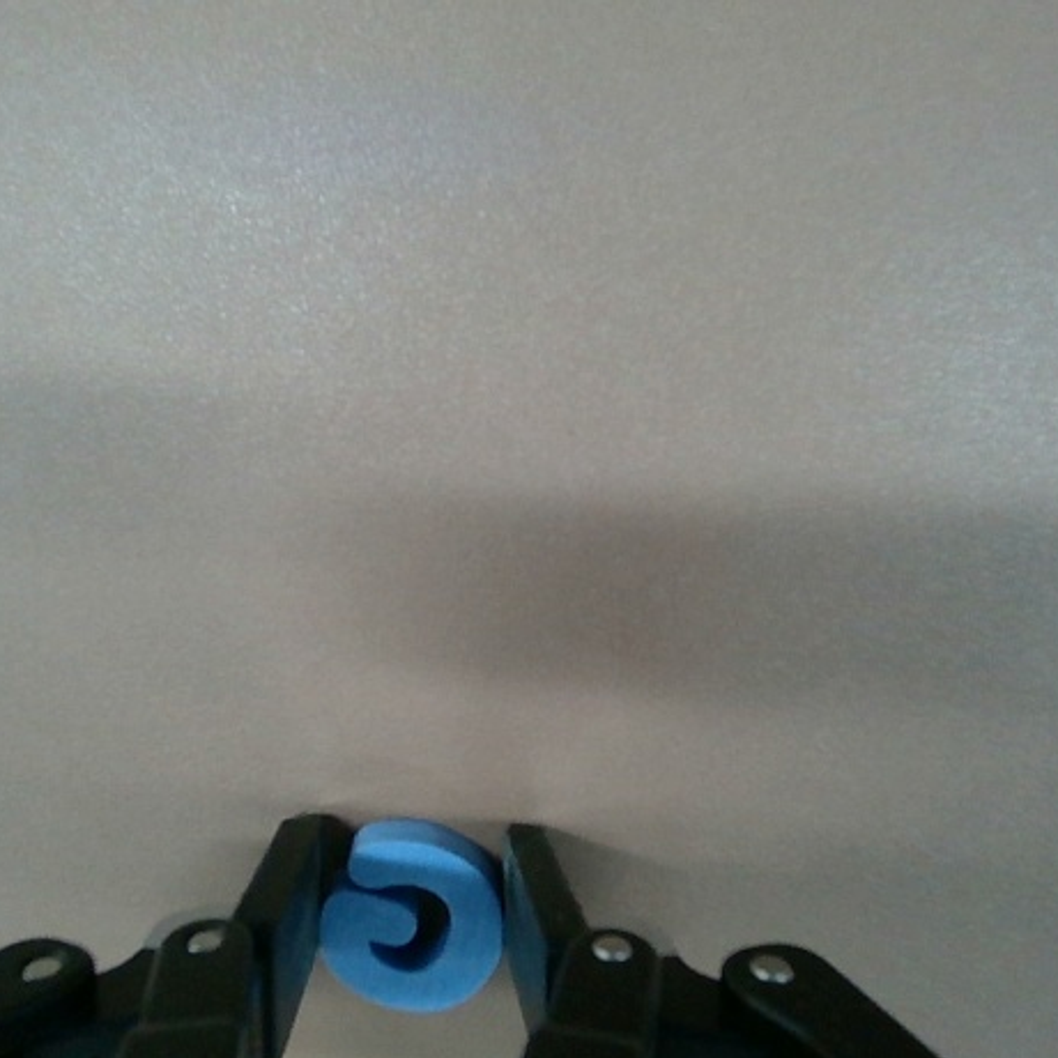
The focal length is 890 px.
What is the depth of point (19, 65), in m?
0.14
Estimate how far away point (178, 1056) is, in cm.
8.9
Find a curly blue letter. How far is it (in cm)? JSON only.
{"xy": [410, 921], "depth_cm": 14.9}
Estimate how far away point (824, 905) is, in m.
0.15
